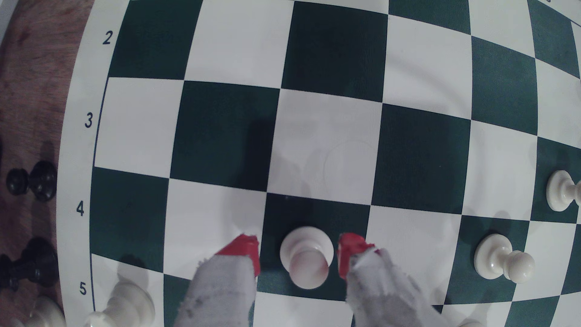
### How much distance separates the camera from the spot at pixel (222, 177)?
13.1 centimeters

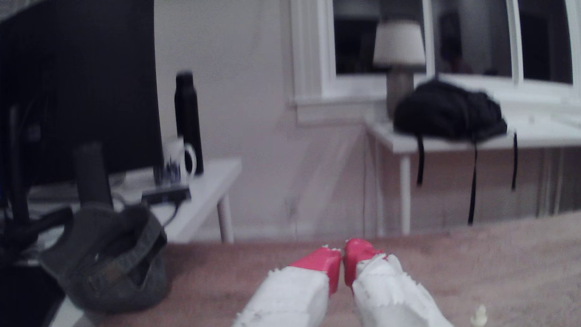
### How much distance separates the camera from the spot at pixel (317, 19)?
171.2 centimeters

